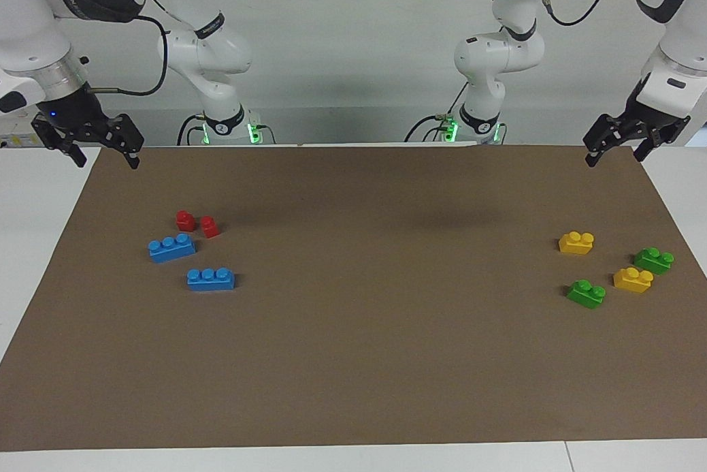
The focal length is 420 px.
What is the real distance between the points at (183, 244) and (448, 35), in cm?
128.2
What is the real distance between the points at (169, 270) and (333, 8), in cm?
112.4
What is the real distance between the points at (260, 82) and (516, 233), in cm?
125.1
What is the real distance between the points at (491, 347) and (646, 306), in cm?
39.0
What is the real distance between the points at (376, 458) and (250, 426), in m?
0.246
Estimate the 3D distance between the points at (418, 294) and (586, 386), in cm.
38.5
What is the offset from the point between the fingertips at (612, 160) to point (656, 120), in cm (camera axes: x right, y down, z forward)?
-1.2, -3.9, -12.5
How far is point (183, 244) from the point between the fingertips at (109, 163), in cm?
30.8
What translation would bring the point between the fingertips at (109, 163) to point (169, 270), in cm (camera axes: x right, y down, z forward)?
-1.5, 21.3, 26.8
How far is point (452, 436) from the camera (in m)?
0.790
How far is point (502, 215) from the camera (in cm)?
110.1
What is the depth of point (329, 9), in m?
1.544
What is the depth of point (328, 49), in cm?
166.9
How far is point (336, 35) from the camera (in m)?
1.622
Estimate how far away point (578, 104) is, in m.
1.951
